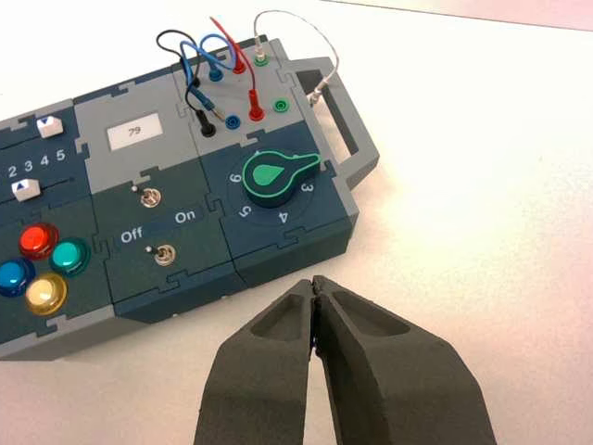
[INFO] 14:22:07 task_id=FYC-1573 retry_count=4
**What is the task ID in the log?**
It is FYC-1573.

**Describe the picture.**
A dark gripper points at a grey and dark blue-green board with coloured buttons, switches, a green dial and plugged-in cables, lying on a pale surface.

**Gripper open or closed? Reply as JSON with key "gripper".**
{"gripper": "closed"}

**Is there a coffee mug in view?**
No, there is no coffee mug in view.

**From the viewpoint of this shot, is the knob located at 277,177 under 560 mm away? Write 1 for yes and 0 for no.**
1

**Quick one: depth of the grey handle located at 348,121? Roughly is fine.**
It's about 350 mm away.

